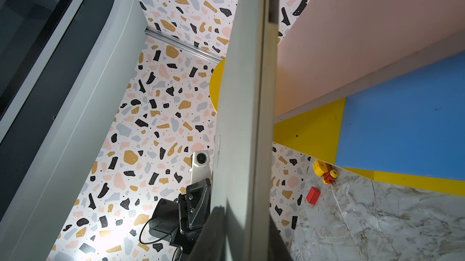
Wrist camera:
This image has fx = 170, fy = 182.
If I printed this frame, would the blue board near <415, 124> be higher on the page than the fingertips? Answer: yes
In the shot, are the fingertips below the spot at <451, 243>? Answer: no
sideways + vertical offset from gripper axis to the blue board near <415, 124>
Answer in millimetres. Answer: right: 319; down: 64
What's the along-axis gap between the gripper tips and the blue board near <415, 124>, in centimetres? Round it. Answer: 22
